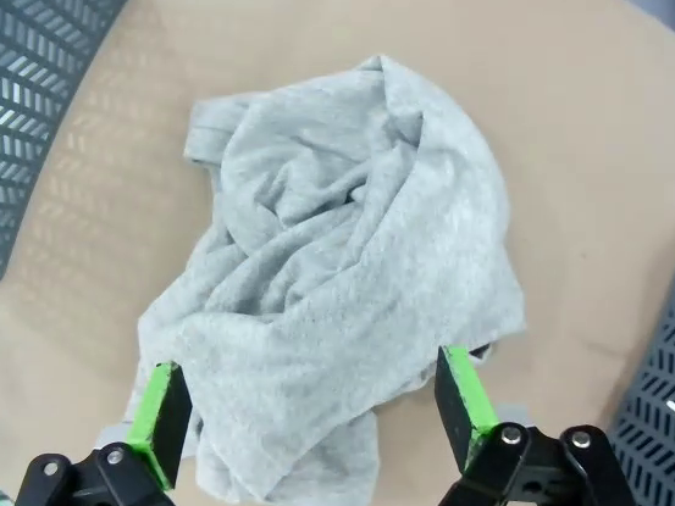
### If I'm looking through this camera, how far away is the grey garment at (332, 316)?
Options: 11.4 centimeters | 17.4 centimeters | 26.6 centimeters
17.4 centimeters

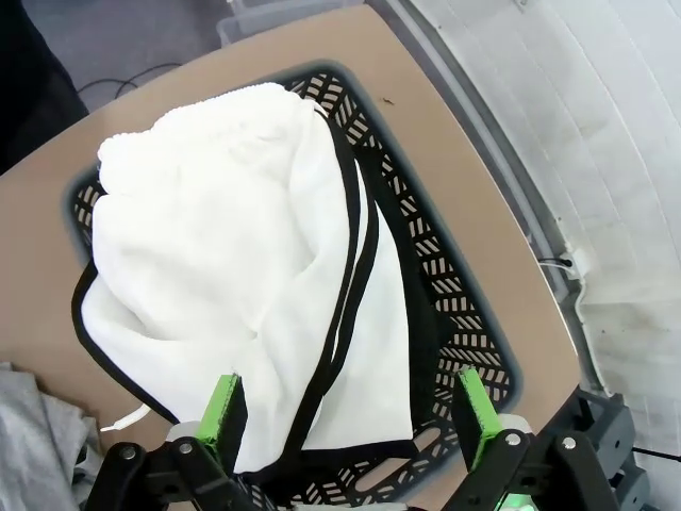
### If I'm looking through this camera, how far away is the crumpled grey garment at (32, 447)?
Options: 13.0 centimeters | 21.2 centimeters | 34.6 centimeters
21.2 centimeters

